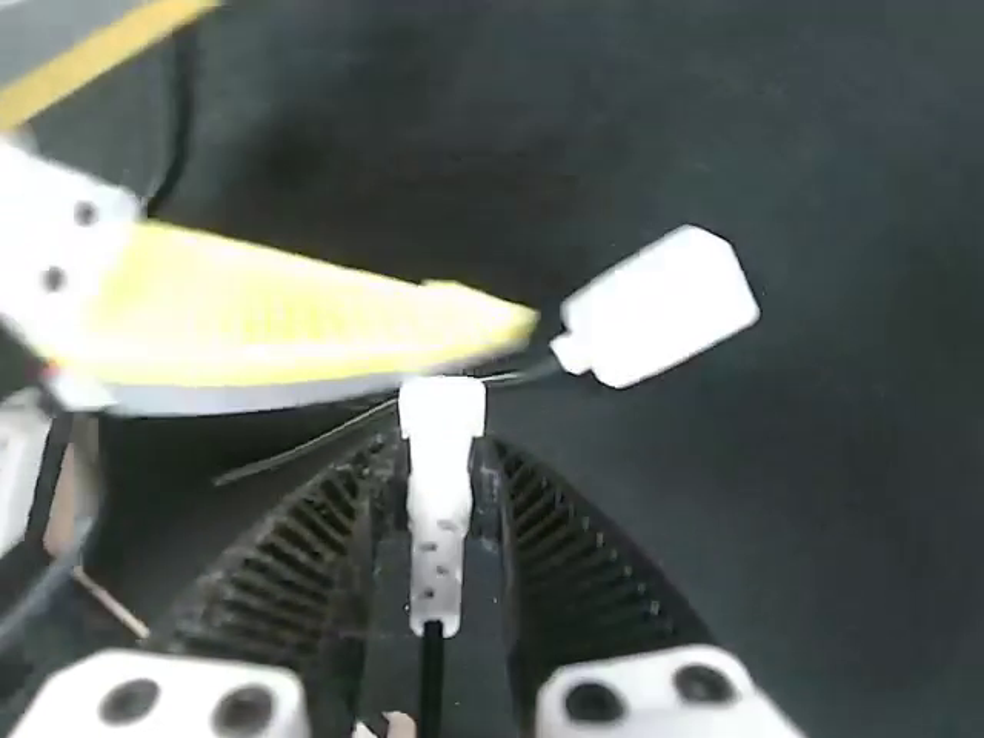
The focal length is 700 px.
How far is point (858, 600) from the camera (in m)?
0.264
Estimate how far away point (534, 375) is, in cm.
23.4
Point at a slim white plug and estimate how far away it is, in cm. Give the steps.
Position in the image: (442, 509)
Edges: (442, 377), (442, 623)
Size in the image = 623 − 377 = 246 px
True size ≈ 4.6 cm
Distance = focal length × true size / size in the image = 700 × 4.6 / 246 = 13.1 cm
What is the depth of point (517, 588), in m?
0.094
